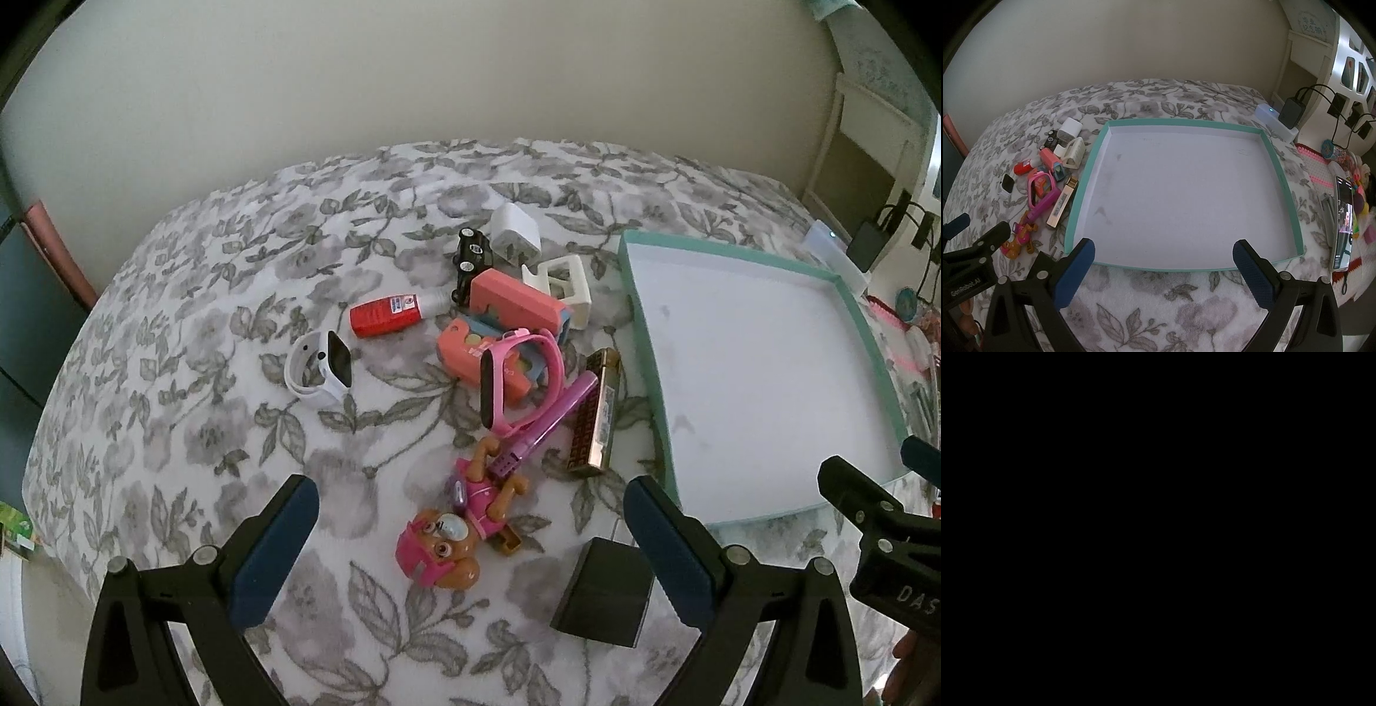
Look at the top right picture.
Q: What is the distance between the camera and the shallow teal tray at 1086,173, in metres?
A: 0.214 metres.
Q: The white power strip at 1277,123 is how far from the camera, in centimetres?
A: 28.6 centimetres.
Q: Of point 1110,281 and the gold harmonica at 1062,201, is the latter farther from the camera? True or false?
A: True.
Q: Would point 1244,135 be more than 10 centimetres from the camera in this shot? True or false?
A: True.
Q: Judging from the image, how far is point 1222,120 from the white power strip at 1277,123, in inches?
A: 5.4 inches.
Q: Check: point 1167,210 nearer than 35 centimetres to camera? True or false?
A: True.
